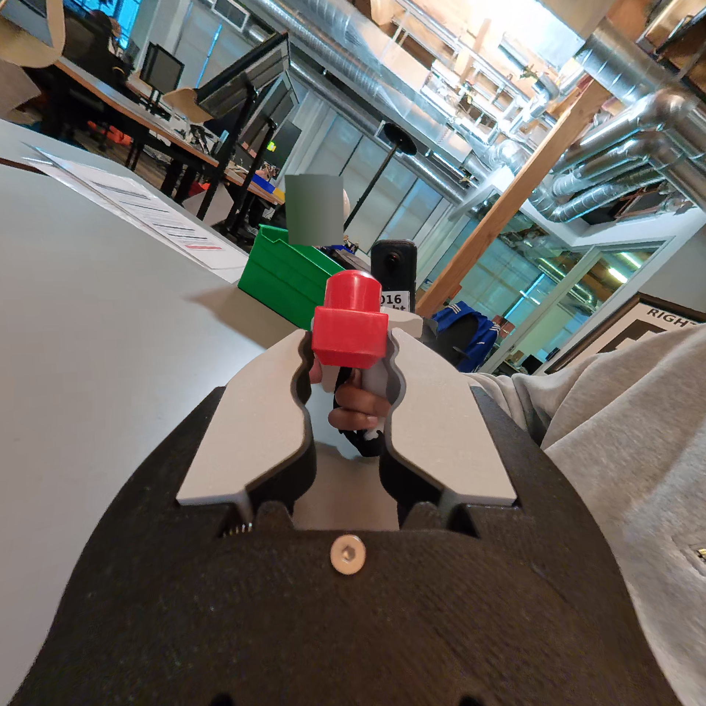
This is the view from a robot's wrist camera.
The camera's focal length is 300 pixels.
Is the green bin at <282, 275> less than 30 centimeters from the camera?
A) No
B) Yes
A)
